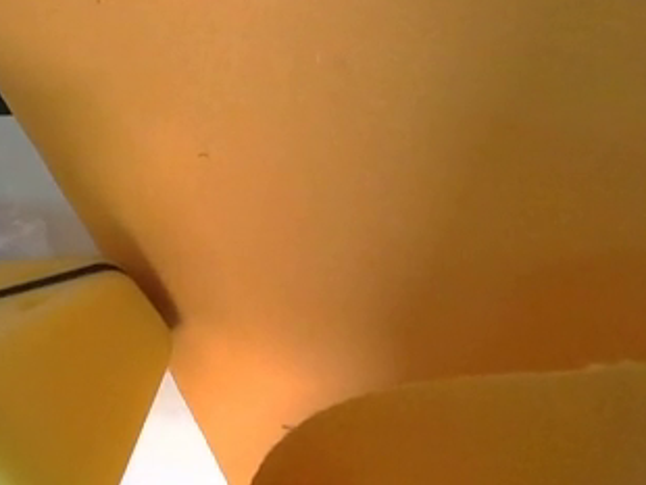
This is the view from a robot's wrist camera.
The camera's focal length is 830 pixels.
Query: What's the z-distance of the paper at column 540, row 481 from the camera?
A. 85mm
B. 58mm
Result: A. 85mm
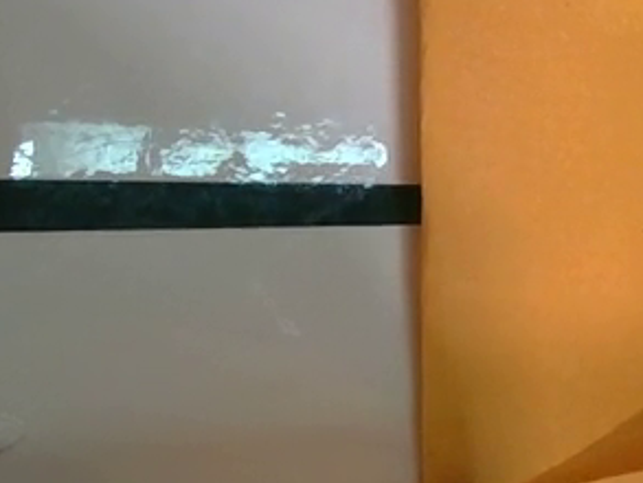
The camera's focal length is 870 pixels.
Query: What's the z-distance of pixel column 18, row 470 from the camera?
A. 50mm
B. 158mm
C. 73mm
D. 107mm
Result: C. 73mm
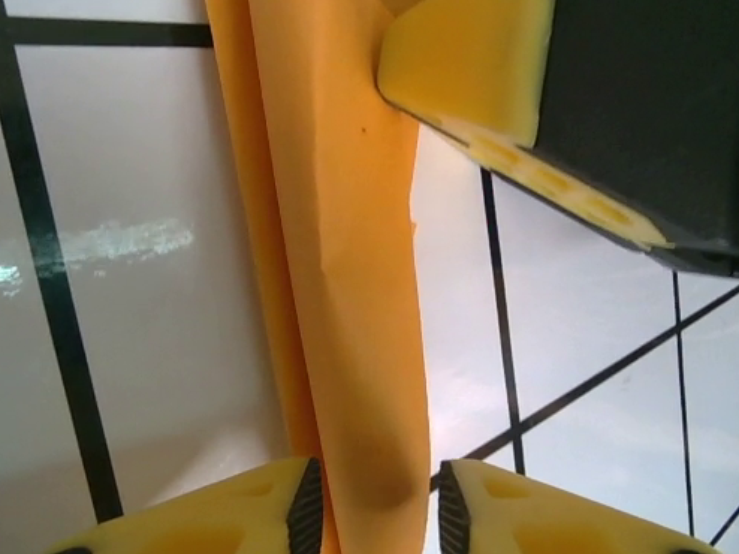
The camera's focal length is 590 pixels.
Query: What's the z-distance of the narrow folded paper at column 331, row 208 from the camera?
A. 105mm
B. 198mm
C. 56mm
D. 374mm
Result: A. 105mm
